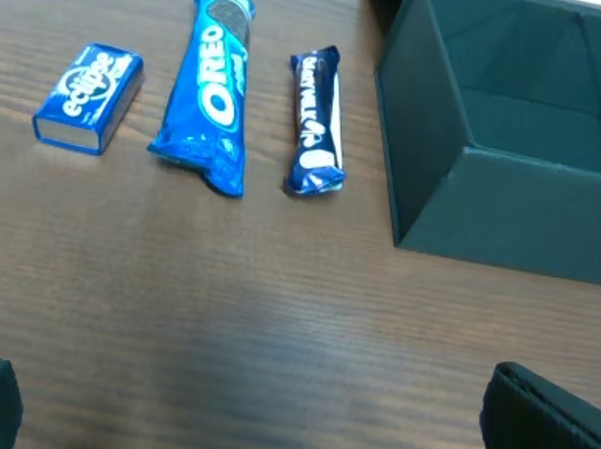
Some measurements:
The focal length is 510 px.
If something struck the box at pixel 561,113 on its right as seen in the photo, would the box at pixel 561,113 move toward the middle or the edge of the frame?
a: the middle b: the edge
a
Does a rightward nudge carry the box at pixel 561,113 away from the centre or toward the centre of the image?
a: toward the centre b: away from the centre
b
